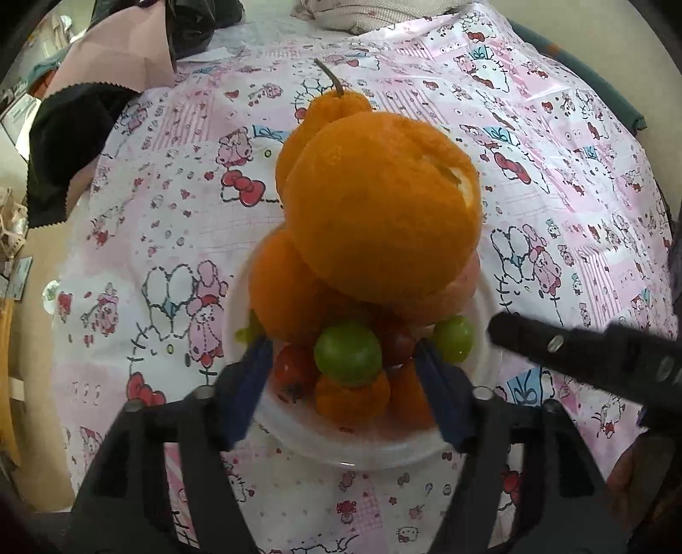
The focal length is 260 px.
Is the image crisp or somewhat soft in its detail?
Somewhat soft
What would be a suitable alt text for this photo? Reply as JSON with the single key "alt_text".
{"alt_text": "Fruit piled on a plate on a cartoon-print cloth, seen between the jaws of a gripper"}
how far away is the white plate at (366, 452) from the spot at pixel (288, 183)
I get 14.8 centimetres.
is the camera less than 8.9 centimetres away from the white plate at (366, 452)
No
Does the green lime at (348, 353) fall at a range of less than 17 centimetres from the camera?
Yes
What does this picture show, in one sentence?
A dark gripper reaches toward a pale plate heaped with orange, red and green produce on a pink and white cloth printed with cartoon characters.
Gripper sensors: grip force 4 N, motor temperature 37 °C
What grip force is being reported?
4 N
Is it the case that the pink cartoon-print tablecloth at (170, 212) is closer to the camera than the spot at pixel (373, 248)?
No
